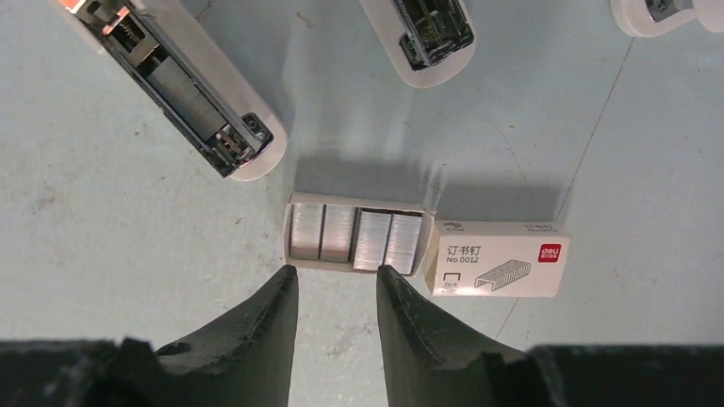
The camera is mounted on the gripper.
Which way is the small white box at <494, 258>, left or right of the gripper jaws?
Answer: Right.
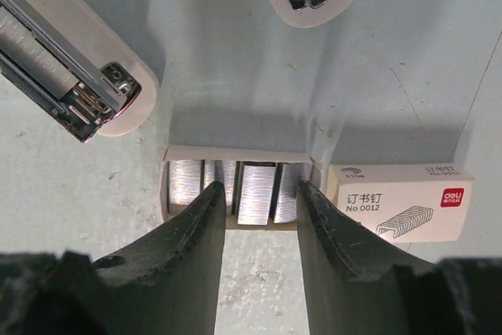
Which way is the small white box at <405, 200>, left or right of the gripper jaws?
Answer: Right.
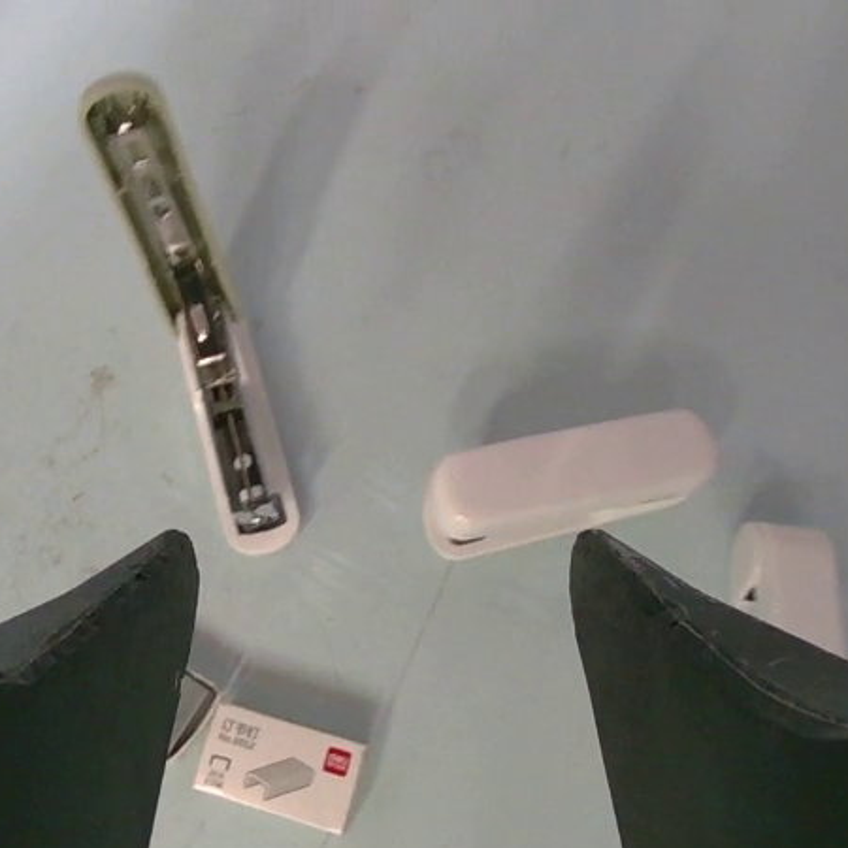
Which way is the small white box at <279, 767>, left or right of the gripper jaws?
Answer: Left.
